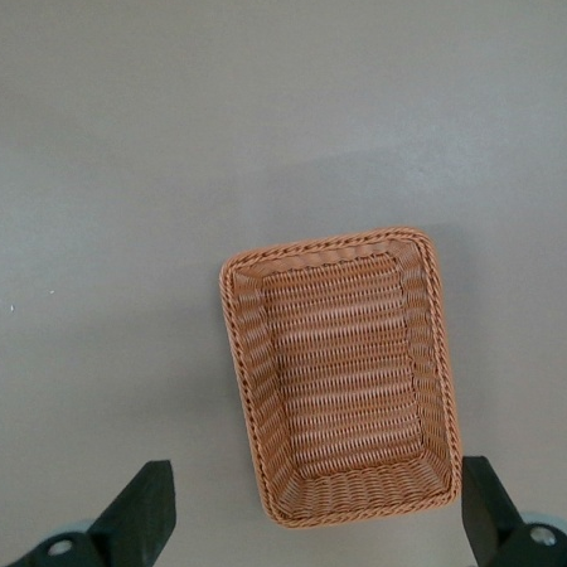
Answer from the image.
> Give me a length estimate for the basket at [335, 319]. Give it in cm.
Approximately 33.6 cm.
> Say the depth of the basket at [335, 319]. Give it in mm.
Close to 603 mm.
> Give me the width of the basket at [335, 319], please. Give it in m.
It measures about 0.238 m.
